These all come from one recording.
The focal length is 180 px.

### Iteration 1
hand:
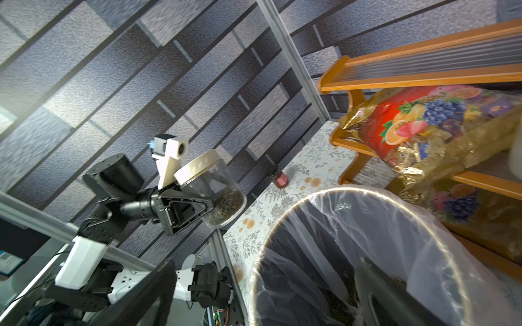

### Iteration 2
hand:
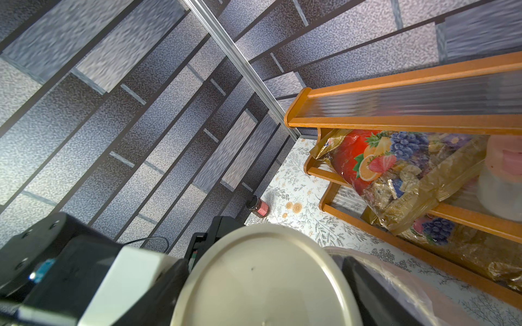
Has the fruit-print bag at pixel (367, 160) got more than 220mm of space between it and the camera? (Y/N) Y
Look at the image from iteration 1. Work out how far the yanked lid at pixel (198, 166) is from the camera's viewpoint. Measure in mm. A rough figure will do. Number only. 299
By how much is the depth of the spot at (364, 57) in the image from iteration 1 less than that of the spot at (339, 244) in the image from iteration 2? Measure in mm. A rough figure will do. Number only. 85
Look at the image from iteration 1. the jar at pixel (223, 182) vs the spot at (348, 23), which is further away spot at (348, 23)
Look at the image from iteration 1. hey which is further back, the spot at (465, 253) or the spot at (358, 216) spot at (358, 216)
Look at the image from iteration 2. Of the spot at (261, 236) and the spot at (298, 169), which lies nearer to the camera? spot at (261, 236)
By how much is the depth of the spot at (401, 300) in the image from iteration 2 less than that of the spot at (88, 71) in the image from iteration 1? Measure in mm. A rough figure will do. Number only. 349
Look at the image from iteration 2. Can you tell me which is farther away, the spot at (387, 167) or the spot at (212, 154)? spot at (212, 154)
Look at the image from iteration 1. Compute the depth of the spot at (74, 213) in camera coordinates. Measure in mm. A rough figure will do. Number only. 611
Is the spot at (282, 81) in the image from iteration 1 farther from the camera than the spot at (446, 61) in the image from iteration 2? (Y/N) Y
